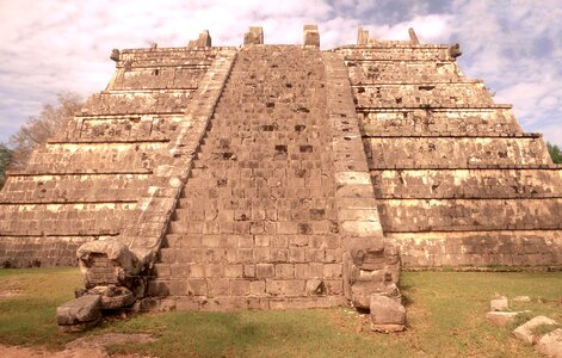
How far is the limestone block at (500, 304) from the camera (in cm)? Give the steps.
Edge pixels: (489, 303), (508, 303)
Actual size ≈ 32.2 cm
Apparent size = 508 - 489 = 19 px
Focal length ≈ 380 px
Depth = focal length × actual size / apparent size = 380 × 32.2 / 19 = 644.0 cm
